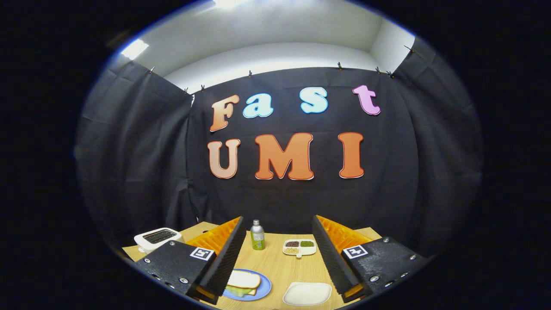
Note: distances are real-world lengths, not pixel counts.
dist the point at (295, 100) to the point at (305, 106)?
10 cm

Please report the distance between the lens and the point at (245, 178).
94 cm

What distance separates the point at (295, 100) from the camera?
91 cm

